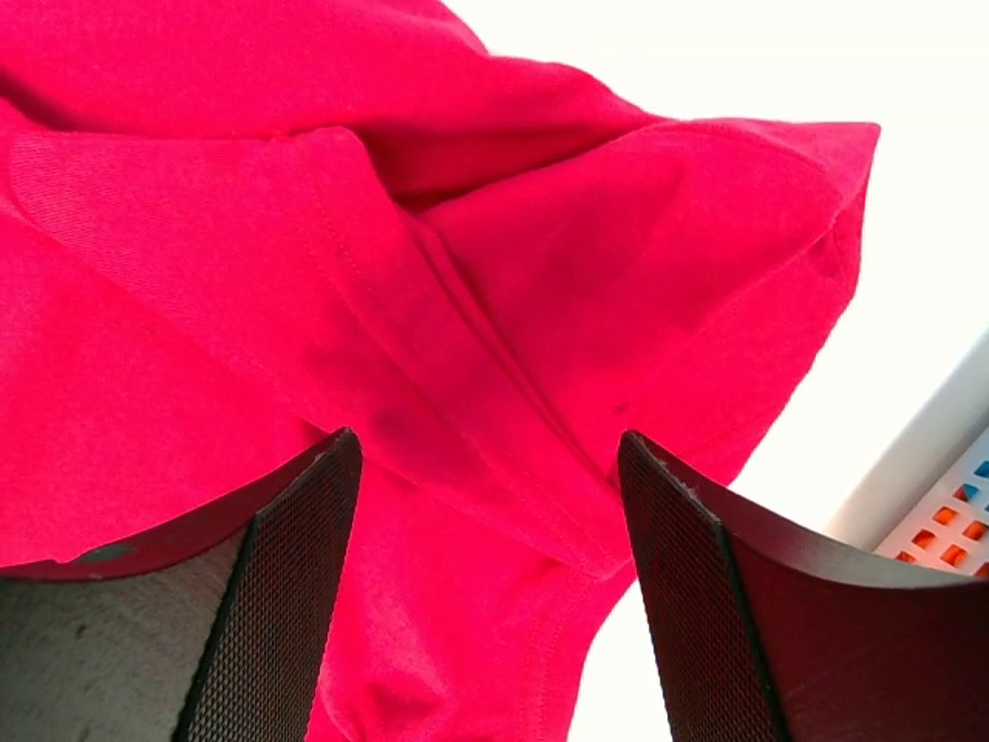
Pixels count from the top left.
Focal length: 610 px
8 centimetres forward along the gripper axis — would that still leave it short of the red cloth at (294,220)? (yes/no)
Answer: no
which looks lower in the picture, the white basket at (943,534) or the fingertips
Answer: The white basket at (943,534) is lower in the picture.
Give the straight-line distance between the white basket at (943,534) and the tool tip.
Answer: Around 16.1 centimetres to the white basket.
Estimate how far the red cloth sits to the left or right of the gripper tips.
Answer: For the red cloth: 4.3 centimetres left.
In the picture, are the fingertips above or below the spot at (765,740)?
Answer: The fingertips appear above the spot at (765,740) in the picture.
